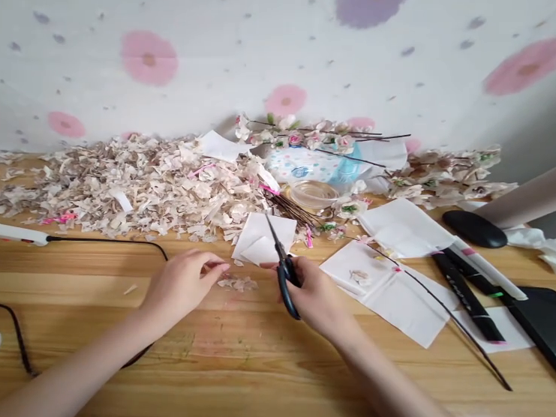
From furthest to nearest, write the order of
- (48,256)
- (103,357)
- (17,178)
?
(17,178) → (48,256) → (103,357)

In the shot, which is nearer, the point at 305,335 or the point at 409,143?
the point at 305,335

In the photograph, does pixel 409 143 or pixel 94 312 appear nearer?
pixel 94 312

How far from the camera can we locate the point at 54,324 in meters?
0.24

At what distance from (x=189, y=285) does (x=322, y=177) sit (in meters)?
0.38

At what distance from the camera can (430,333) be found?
0.35 m

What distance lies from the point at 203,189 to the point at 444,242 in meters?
0.38

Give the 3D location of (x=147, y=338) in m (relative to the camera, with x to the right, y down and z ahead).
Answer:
(-0.127, 0.170, 0.202)

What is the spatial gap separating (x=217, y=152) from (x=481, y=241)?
0.48 metres

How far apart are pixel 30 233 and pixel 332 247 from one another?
48.4 centimetres

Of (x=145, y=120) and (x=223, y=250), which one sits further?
(x=145, y=120)

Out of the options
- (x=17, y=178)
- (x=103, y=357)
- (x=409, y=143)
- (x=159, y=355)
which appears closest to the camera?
(x=103, y=357)

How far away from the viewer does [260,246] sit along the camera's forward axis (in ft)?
1.24

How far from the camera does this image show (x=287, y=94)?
461 mm

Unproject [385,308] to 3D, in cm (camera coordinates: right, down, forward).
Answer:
(13.6, 18.0, 35.7)

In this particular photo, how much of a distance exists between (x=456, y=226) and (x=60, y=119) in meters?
0.81

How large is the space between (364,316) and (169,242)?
30.9 centimetres

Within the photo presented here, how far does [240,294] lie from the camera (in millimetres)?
321

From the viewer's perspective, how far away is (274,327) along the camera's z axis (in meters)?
0.30

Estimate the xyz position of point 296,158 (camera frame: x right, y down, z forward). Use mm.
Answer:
(26, -122, 465)

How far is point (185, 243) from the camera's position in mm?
363

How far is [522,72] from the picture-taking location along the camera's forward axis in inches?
19.98

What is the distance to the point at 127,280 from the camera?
293 millimetres
